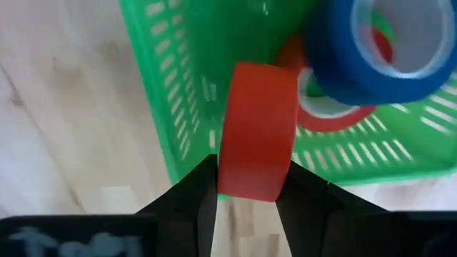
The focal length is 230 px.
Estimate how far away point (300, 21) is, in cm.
12.6
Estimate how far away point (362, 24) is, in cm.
9.6
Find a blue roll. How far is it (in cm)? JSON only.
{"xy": [425, 38], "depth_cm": 9.7}
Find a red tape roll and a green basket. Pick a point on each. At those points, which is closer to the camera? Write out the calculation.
Red tape roll: at (262, 103), depth ≈ 8.2 cm
Green basket: at (194, 36), depth ≈ 12.8 cm
Comparison: 8.2 < 12.8
Answer: red tape roll
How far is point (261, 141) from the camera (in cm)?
8.1
